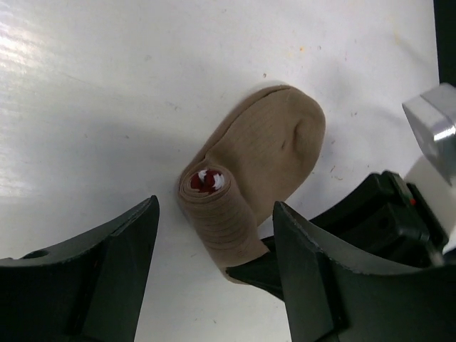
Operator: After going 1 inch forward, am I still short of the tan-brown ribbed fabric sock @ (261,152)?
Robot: Yes
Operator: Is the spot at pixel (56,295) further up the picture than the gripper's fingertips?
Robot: No
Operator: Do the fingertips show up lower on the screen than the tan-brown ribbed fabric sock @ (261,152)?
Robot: Yes
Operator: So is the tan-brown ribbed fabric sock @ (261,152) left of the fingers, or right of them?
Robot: Right
